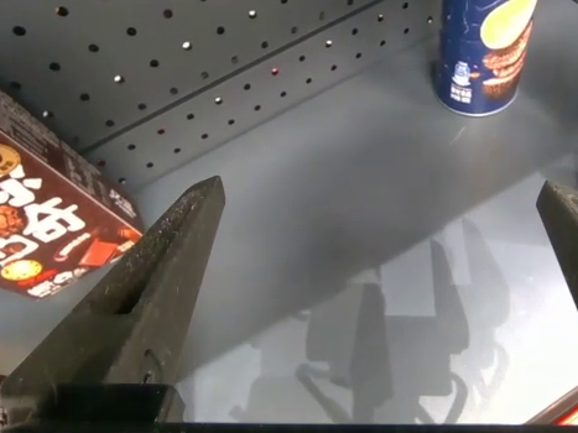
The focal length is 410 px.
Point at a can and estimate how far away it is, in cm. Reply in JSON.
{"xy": [488, 12], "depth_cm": 24.0}
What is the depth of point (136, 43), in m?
0.25
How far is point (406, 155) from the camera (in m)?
0.31
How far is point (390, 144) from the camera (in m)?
0.32
